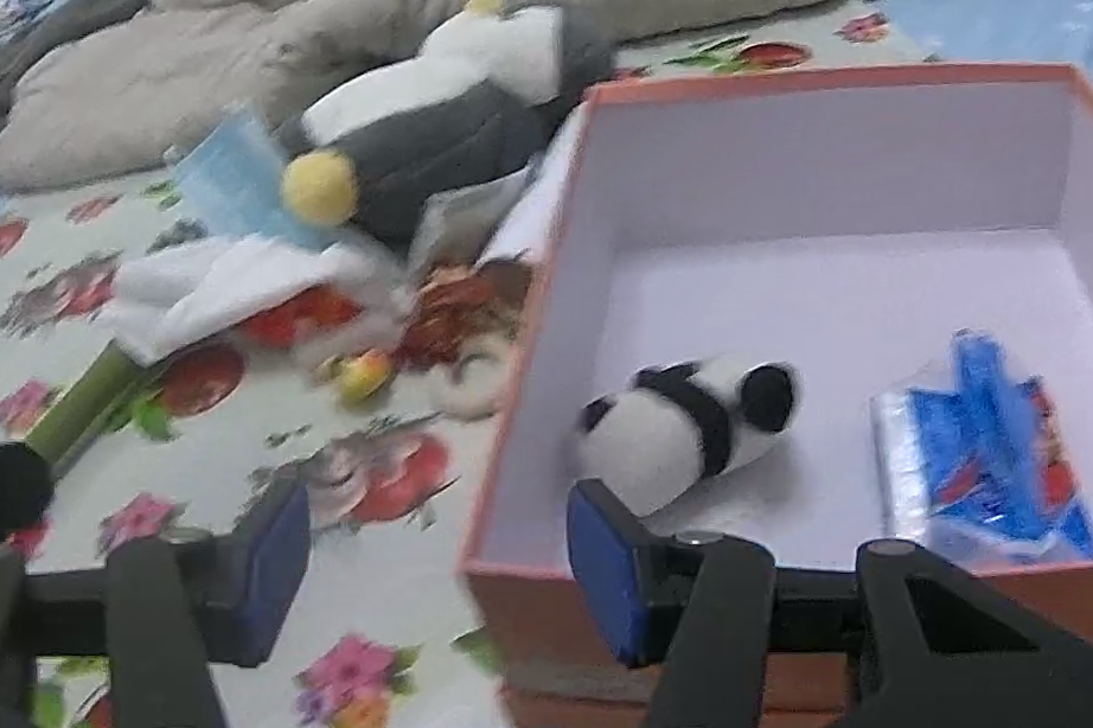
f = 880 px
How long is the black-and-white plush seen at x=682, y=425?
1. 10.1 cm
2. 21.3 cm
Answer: 1
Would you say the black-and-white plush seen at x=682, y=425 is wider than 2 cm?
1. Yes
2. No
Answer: 1
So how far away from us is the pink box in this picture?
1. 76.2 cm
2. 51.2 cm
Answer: 2
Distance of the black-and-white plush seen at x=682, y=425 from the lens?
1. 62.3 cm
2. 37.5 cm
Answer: 2
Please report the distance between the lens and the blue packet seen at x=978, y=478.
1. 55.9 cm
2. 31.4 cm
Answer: 2
